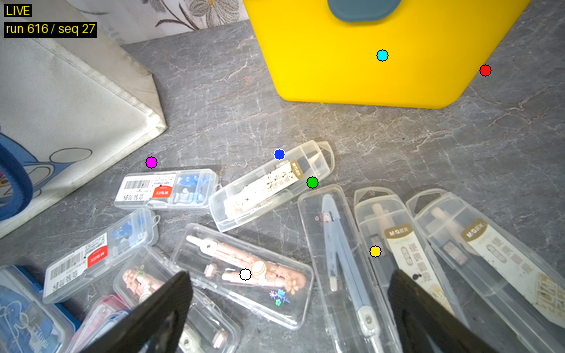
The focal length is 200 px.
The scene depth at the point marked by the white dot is 18.3 cm.
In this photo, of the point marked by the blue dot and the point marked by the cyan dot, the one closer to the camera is the point marked by the cyan dot.
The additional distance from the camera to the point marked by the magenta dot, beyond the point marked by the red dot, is 5.7 cm.
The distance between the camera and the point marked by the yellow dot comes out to 17.3 cm.
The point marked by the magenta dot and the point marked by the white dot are 20.4 cm apart.
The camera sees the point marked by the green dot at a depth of 20.4 cm.
